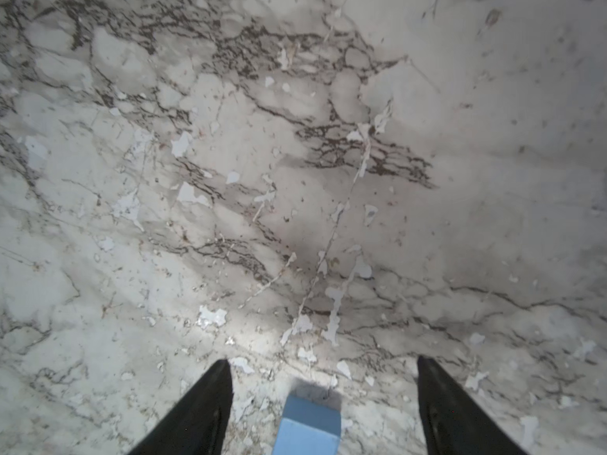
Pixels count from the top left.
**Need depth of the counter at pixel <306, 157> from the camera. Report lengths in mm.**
129 mm

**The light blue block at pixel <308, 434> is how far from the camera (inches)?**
4.8 in

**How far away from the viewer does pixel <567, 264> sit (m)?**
0.115 m

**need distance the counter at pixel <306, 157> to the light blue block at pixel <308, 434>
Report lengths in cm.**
12.1 cm

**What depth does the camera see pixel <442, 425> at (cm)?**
7.9 cm

